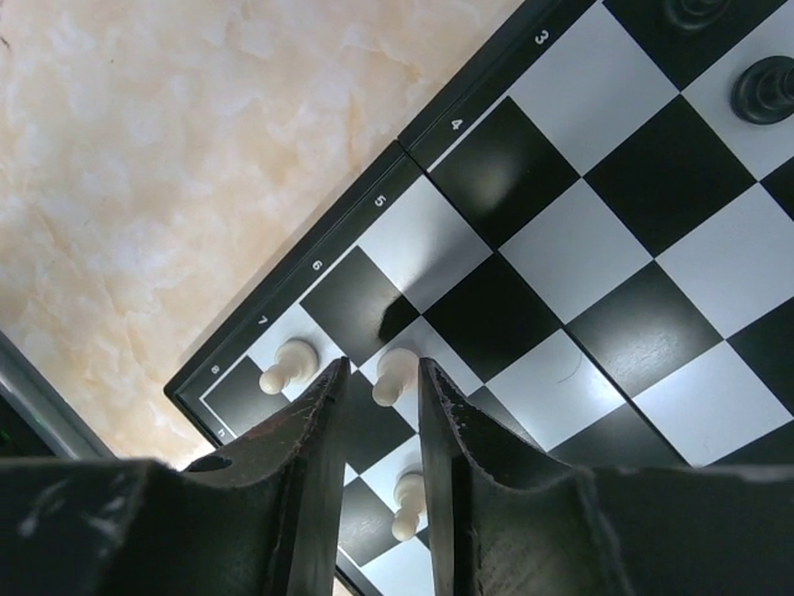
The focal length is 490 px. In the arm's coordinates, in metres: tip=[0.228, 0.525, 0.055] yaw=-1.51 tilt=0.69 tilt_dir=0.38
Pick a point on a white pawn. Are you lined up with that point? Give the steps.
White pawn: pixel (395, 374)
Where the gripper would land if lowered vertically: (397, 351)
Offset right in the image ≈ 0.001 m
Offset up in the image ≈ -0.006 m
Image right, in the arm's axes = (cos(yaw), sin(yaw)) = (cos(-1.51), sin(-1.51)) = (0.061, -0.998)
Image up, in the arm's axes = (-sin(yaw), cos(yaw)) = (0.998, 0.061)
Move = offset right × image right + offset up × image up = 0.001 × (0.061, -0.998) + (-0.006) × (0.998, 0.061) = (-0.006, -0.001) m
Goal = tip + move = (0.228, 0.525) + (-0.006, -0.001) = (0.222, 0.524) m
Distance to move = √((-0.006)² + (-0.001)²) = 0.006 m
Lined up (within 0.02 m)? 0.006 < 0.02, so yes
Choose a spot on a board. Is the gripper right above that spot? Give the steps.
Board: pixel (596, 248)
Where the gripper would land if lowered vertically: (397, 351)
Offset right in the image ≈ 0.060 m
Offset up in the image ≈ 0.036 m
Image right, in the arm's axes = (cos(yaw), sin(yaw)) = (cos(-1.51), sin(-1.51)) = (0.061, -0.998)
Image up, in the arm's axes = (-sin(yaw), cos(yaw)) = (0.998, 0.061)
Move = offset right × image right + offset up × image up = 0.060 × (0.061, -0.998) + 0.036 × (0.998, 0.061) = (0.040, -0.058) m
Goal = tip + move = (0.228, 0.525) + (0.040, -0.058) = (0.268, 0.467) m
Distance to move = √(0.040² + (-0.058)²) = 0.070 m
Lined up (within 0.02 m)? 0.070 ≥ 0.02, so no
